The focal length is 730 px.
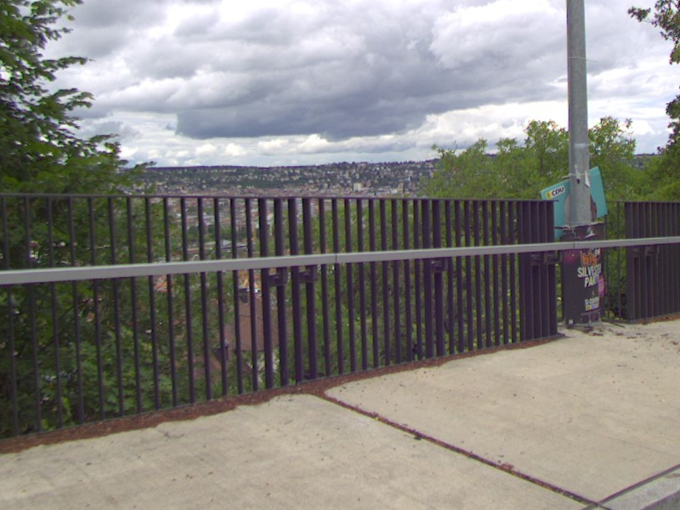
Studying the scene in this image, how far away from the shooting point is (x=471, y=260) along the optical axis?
6337mm

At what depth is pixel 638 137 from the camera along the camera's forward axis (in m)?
34.9

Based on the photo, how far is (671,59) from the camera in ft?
43.8

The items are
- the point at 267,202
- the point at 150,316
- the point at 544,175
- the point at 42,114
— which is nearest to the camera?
the point at 267,202

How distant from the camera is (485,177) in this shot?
33918mm

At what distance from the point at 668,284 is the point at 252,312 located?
168ft

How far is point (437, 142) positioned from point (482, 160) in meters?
2.41

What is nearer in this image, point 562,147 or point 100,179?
point 100,179

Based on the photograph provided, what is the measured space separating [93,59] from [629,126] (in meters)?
30.1

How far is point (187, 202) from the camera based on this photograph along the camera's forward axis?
4650 mm

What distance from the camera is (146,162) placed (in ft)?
30.1

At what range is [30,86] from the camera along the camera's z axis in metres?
9.04

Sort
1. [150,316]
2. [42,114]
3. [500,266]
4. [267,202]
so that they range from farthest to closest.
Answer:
[150,316] → [42,114] → [500,266] → [267,202]

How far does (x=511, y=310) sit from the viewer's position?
665 cm

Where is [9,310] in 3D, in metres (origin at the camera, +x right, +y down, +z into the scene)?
(-4.00, 0.63, 9.32)

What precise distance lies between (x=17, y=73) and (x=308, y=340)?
79.2ft

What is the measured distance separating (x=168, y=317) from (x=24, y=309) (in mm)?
3527

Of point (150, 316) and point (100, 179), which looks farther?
point (150, 316)

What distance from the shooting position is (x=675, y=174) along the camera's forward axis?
15663 millimetres

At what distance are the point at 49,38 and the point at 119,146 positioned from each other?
219 centimetres

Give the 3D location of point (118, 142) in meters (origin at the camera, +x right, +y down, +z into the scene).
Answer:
(-3.12, -1.56, 10.55)

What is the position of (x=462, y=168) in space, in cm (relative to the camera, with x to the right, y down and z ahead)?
(614, -420, 3608)

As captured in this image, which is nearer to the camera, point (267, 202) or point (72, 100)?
point (267, 202)
